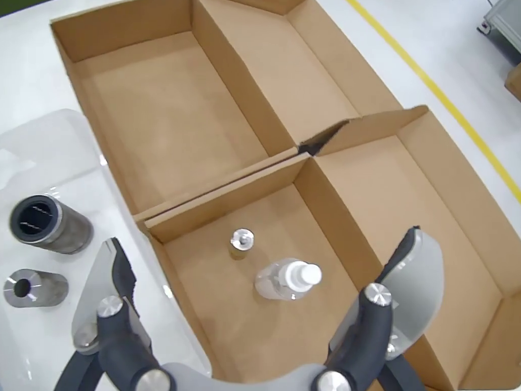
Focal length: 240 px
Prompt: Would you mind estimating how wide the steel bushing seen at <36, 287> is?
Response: For the steel bushing seen at <36, 287>, the width is 3.7 centimetres.

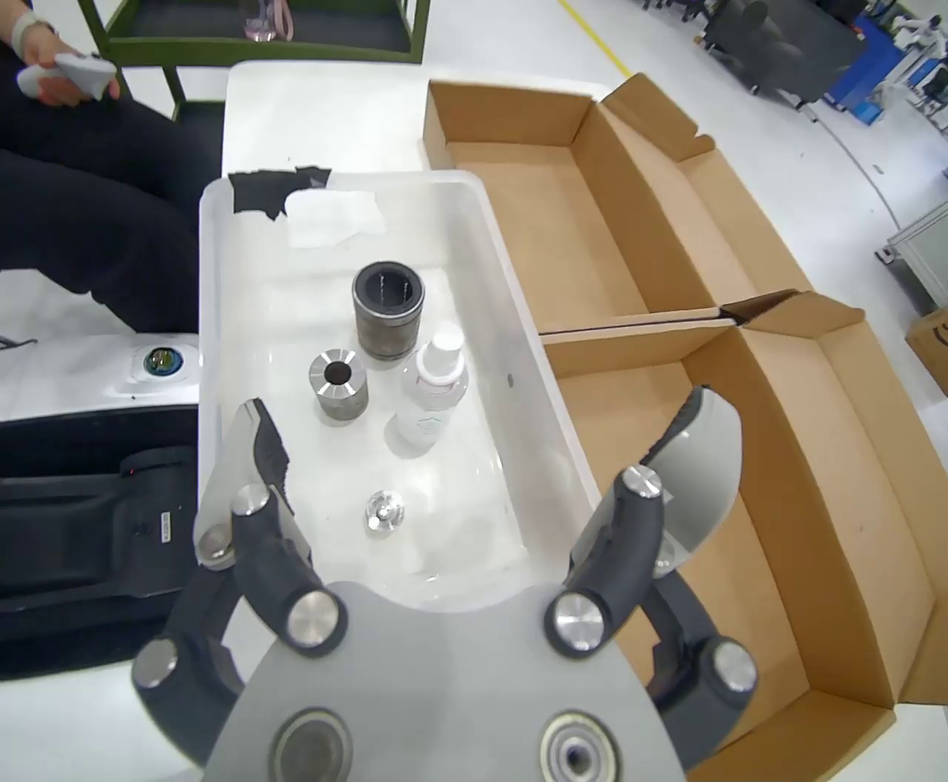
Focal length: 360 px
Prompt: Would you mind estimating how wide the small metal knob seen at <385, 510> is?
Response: For the small metal knob seen at <385, 510>, the width is 2.6 centimetres.

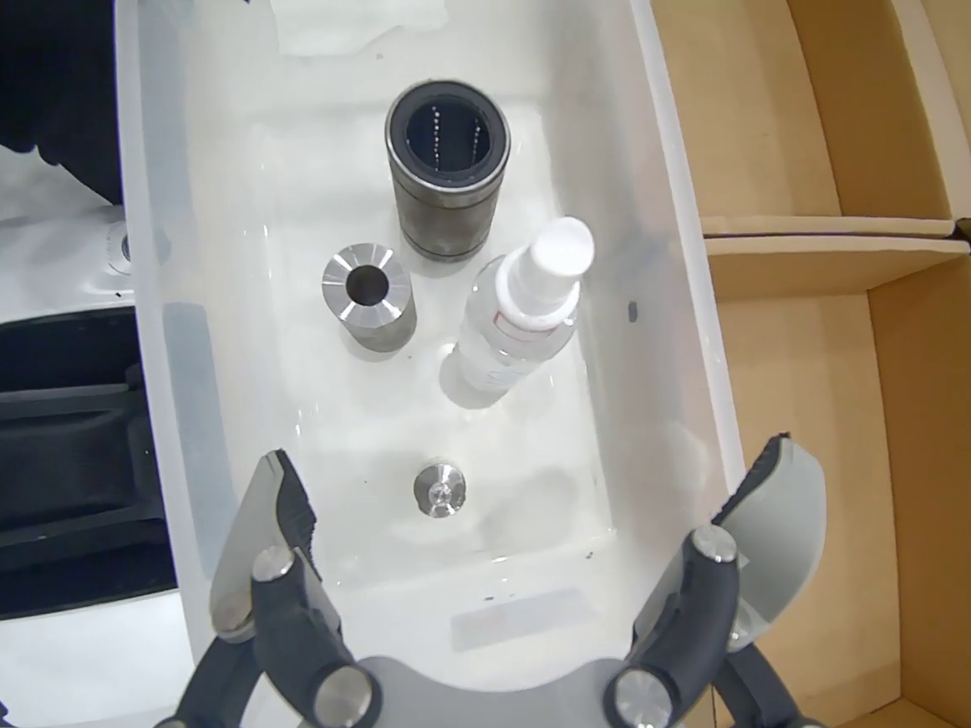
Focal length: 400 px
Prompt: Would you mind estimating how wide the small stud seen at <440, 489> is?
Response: For the small stud seen at <440, 489>, the width is 2.8 centimetres.

